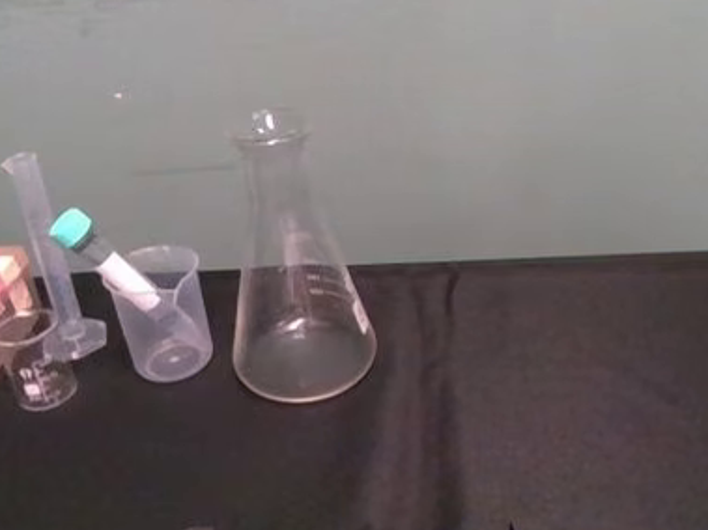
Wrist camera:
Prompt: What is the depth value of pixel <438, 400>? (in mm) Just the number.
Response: 405

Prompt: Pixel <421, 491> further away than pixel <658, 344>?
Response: nope

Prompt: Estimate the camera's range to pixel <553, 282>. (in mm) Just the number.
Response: 494

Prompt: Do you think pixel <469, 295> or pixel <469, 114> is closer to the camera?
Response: pixel <469, 295>

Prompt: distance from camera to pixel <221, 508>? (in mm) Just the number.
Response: 350

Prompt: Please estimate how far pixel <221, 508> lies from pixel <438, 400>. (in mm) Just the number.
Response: 131

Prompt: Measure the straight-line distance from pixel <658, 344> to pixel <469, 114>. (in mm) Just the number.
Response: 366

